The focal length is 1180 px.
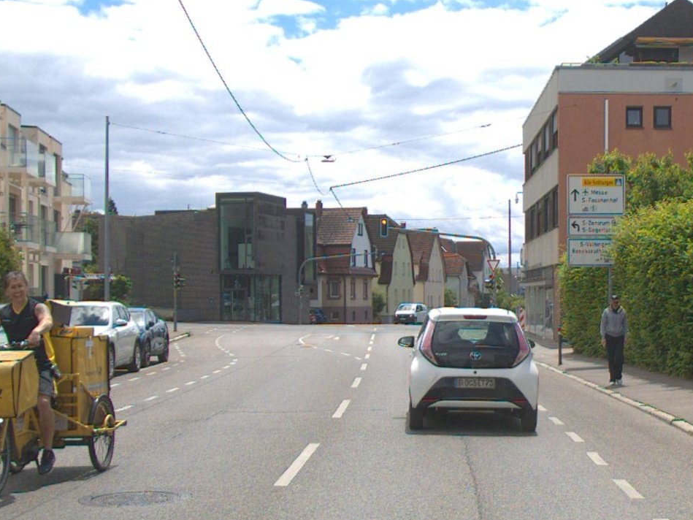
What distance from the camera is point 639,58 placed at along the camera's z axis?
49582 mm

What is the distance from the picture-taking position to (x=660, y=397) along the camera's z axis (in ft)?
62.1

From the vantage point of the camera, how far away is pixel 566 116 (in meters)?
46.5

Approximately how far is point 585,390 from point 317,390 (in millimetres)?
5016

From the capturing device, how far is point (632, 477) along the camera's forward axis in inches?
416

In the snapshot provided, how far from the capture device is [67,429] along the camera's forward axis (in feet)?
35.4

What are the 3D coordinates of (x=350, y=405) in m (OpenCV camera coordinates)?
(0.06, 2.12, 18.09)

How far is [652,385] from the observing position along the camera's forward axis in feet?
69.6

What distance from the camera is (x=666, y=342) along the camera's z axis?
23778 millimetres

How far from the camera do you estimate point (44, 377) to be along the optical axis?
10.0 metres

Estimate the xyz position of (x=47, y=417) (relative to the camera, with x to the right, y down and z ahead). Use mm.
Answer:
(-2679, 1358, 11041)

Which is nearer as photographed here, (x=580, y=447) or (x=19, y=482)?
(x=19, y=482)

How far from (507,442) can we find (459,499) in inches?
164

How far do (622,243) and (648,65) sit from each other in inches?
833

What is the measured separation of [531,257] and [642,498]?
4886 cm

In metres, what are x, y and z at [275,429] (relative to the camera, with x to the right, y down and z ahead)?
(-0.87, 2.01, 14.84)

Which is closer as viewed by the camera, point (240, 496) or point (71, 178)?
point (240, 496)

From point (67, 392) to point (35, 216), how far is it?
4756 centimetres

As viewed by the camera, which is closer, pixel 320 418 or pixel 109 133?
pixel 320 418

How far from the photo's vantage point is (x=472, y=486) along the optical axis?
10.0m

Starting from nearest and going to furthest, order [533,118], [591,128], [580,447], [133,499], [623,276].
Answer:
1. [133,499]
2. [580,447]
3. [623,276]
4. [591,128]
5. [533,118]

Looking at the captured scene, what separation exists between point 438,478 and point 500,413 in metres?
3.85

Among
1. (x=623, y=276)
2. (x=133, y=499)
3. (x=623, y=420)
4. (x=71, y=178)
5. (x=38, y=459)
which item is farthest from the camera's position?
(x=71, y=178)
